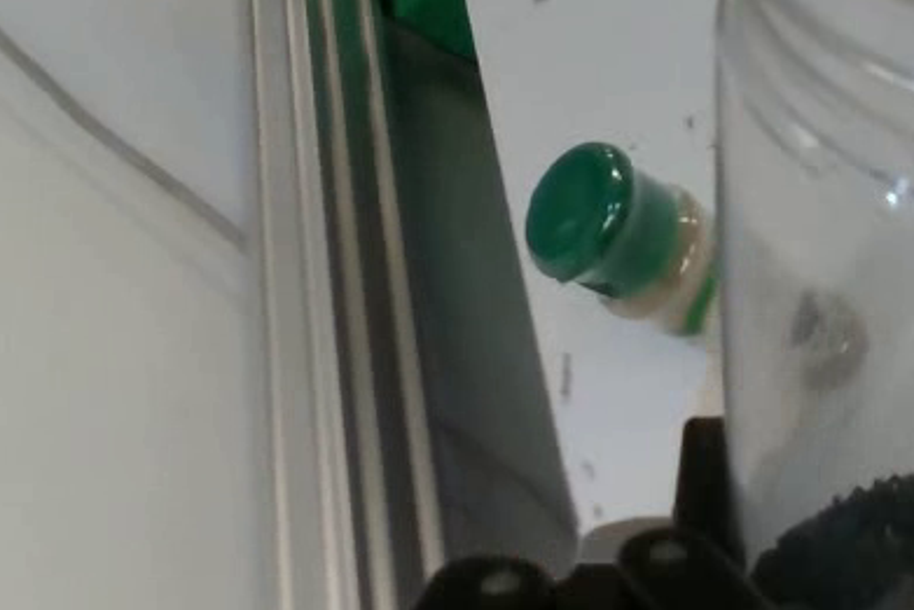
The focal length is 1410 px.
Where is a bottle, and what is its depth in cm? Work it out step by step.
Location: (613, 230)
Opposite edges: (600, 296), (662, 184)
Apparent size = √((662 − 600)² + (296 − 184)²) = 128 px
Real size ≈ 3.3 cm
Distance = focal length × real size ÷ apparent size = 1410 × 3.3 ÷ 128 = 36.4 cm
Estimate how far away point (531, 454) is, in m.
0.832
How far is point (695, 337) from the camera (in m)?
0.383
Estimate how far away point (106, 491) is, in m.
0.593
